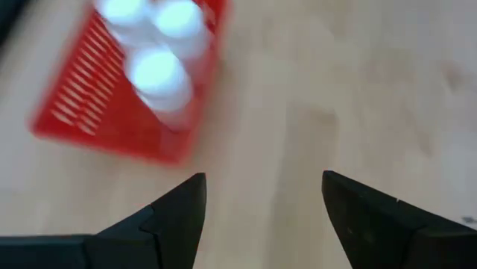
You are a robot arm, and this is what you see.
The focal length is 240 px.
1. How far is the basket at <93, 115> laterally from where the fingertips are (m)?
Maybe 0.143m left.
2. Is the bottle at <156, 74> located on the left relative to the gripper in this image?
yes
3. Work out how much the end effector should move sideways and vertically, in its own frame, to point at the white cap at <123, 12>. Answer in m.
Shift 0.096m left and 0.081m up.
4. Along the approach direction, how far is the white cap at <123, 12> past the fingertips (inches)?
Still 3.9in.
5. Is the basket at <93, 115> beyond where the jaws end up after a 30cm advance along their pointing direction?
no
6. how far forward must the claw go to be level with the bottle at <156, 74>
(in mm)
Roughly 68mm ahead of the tips.
